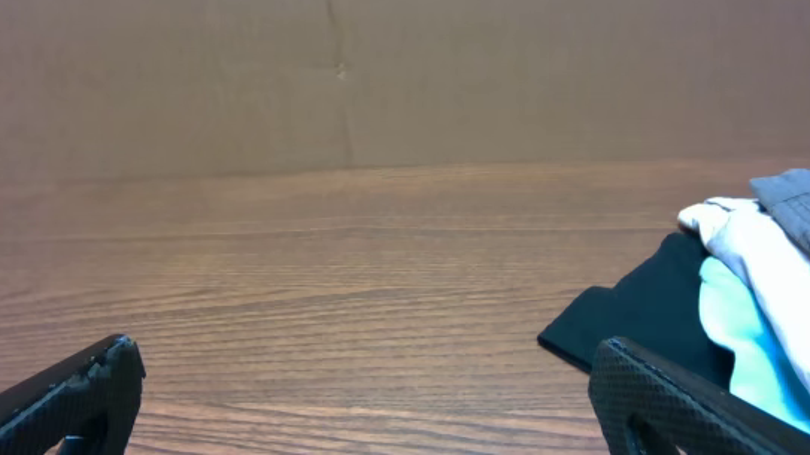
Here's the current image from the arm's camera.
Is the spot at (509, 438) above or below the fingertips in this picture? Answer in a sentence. The spot at (509, 438) appears below the fingertips in the picture.
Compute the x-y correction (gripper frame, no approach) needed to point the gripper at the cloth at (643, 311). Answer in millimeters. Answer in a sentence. The sideways and vertical offset from the gripper's axis to the cloth at (643, 311) is 198 millimeters right and 155 millimeters down.
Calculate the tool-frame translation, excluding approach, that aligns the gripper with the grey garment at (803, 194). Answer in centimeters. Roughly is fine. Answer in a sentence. The alignment correction needed for the grey garment at (803, 194) in the end effector's frame is 31 centimeters right and 8 centimeters down.
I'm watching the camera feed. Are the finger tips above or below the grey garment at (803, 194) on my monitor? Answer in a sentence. The finger tips appear below the grey garment at (803, 194) in the picture.
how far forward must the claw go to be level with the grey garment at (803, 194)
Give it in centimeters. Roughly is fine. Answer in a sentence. Measured along the approach axis, the fingertips are short of the grey garment at (803, 194) by 23 centimeters.
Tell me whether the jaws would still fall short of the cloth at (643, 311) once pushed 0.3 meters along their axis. no
